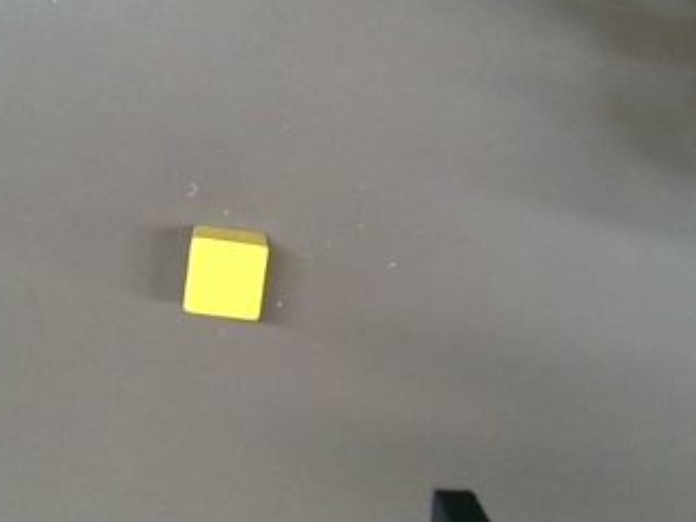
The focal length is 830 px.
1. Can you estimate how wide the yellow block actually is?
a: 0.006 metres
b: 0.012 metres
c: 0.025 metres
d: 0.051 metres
d
